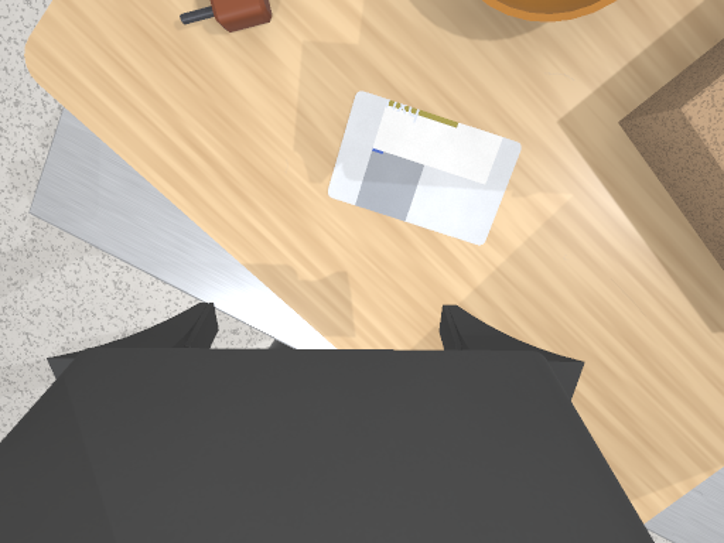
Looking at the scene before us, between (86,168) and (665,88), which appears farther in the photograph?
(86,168)

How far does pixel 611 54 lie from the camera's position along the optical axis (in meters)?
0.195

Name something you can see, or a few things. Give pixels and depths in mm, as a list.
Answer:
- card (422, 168): 210 mm

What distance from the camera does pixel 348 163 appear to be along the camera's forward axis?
0.211m

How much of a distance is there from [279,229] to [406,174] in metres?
0.073

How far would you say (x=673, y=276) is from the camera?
21.6cm

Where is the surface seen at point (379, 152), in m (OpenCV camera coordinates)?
(0.009, -0.060, 0.209)

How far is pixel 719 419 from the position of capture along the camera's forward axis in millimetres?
233

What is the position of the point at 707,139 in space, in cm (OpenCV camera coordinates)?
(13.3, -5.1, 16.0)

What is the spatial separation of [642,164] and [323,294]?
0.174 meters

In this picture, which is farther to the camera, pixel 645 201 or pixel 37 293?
pixel 37 293

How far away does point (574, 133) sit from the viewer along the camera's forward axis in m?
0.203

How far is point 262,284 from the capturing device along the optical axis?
0.230 m

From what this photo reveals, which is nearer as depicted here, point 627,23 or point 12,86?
point 627,23

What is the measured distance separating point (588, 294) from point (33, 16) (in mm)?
1218

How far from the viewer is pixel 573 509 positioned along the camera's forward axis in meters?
0.068

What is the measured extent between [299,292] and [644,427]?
0.210 metres

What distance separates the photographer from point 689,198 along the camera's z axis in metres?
0.195
